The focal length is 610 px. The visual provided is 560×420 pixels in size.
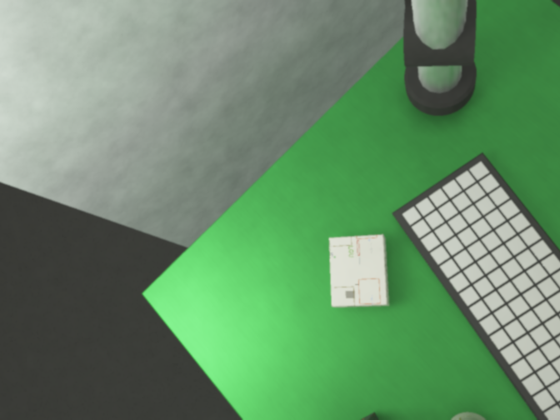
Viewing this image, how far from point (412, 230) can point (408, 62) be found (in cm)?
20.2

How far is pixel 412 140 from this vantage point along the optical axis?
768 mm

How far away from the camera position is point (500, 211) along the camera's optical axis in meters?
0.711

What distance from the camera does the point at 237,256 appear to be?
0.797 metres

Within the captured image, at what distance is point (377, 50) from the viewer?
49.65 inches

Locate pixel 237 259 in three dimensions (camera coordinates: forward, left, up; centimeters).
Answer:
(79.6, 5.5, -6.4)

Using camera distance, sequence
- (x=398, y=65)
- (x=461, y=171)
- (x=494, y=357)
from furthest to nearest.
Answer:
(x=398, y=65)
(x=461, y=171)
(x=494, y=357)

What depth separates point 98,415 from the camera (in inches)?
60.47

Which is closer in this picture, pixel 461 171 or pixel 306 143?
pixel 461 171

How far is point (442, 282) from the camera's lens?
713 mm

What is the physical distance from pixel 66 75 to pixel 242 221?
27.8 centimetres

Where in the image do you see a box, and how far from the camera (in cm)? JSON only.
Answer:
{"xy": [358, 271], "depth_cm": 72.4}

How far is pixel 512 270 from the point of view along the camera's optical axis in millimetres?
693

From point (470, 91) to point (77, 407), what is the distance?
4.206 ft

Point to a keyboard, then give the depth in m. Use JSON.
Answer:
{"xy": [522, 295], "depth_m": 0.688}

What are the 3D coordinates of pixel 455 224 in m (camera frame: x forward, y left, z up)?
(0.718, -0.206, -0.017)

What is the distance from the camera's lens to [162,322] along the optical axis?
1.542m

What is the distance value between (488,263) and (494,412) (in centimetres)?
16.6
